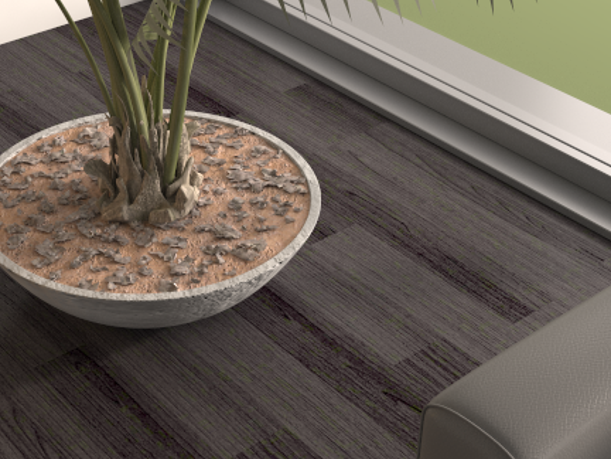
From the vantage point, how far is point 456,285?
235 cm

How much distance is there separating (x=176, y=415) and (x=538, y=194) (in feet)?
3.14

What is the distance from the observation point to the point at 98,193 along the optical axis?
7.32 feet

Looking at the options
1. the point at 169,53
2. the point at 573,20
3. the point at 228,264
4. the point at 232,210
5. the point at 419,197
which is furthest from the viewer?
the point at 573,20

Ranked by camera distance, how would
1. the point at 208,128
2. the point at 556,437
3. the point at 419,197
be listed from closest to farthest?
1. the point at 556,437
2. the point at 208,128
3. the point at 419,197

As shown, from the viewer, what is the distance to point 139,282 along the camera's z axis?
6.62 feet

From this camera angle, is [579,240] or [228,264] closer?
[228,264]

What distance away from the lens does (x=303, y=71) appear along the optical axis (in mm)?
3038

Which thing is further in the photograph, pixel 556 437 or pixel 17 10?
pixel 17 10

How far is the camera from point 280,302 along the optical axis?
2285mm

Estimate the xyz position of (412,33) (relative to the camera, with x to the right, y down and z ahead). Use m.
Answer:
(0.27, -0.50, 3.19)

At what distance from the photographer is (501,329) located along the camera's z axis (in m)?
2.25

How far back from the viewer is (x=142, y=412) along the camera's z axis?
2.03 m

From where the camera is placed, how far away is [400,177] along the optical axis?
2.65m

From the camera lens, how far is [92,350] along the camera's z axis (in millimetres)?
2154

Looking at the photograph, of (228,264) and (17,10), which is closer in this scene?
(228,264)

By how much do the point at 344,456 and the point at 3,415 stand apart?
0.55 m

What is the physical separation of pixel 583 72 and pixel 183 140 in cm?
129

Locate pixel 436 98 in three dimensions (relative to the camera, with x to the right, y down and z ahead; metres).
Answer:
(0.29, -0.30, 2.84)

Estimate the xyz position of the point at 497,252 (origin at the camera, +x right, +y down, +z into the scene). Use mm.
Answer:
(367, 44, 2439)

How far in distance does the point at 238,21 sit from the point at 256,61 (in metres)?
0.19

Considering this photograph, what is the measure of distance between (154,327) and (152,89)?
0.42 meters

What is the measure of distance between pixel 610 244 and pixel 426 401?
0.61 meters
